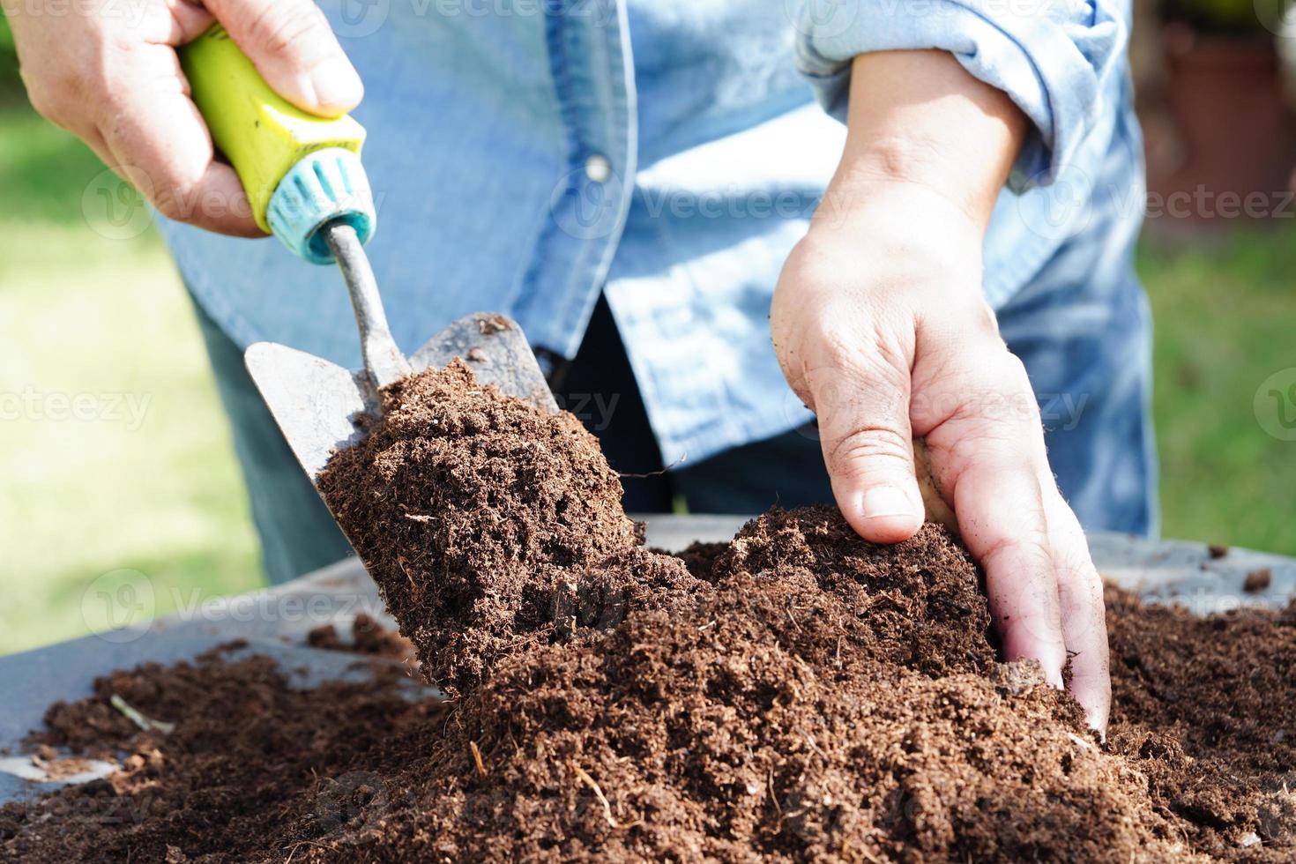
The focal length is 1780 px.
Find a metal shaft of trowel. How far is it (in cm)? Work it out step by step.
Position in the image: (367, 306)
Endpoints: (337, 221), (391, 381)
Apparent span = √((391 − 337)² + (381 − 221)²) = 169 px
Physical span ≈ 5.0 cm
Distance = focal length × physical span ÷ apparent span = 1780 × 5.0 ÷ 169 = 52.7 cm
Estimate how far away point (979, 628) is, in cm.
44.7
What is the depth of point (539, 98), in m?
0.581
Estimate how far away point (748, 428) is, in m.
0.611
